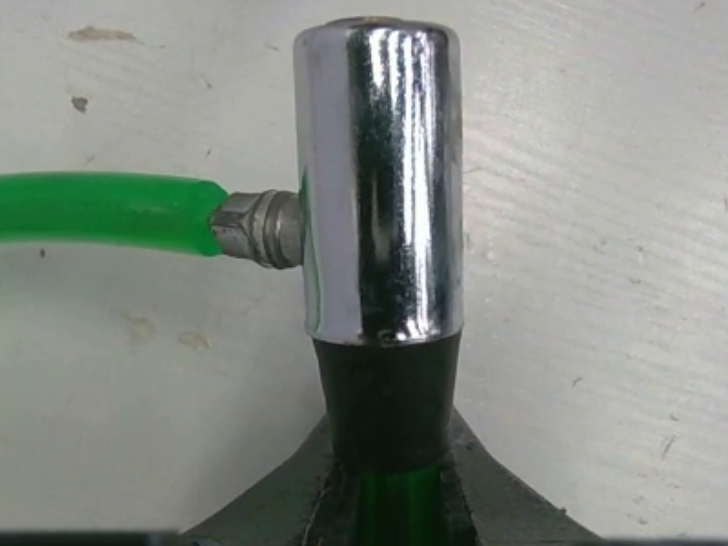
If I'm looking through this camera, how far away is the surface at [566, 70], in millimetres? No need to be exact.
=> ~164mm
Along the viewing direction, how far away is the surface at [346, 199], in millimetres? No need to be exact.
=> ~89mm
I want to know how far the surface at [394, 292] is from the camera. (Unit: millimetres) No need to be exact.
=> ~90mm
Range to the surface at [170, 486], in millimetres? No need to be exact.
=> ~160mm
How far off is the surface at [13, 253] from the surface at [566, 70], in millimetres? No need to be exact.
=> ~133mm
Depth to the surface at [230, 197], please. (Unit: millimetres) No need to be exact.
=> ~106mm
If you measured straight from the surface at [394, 292] to the surface at [346, 199] with a ruler, what would you get, in millimetres? No need to be exact.
=> ~13mm
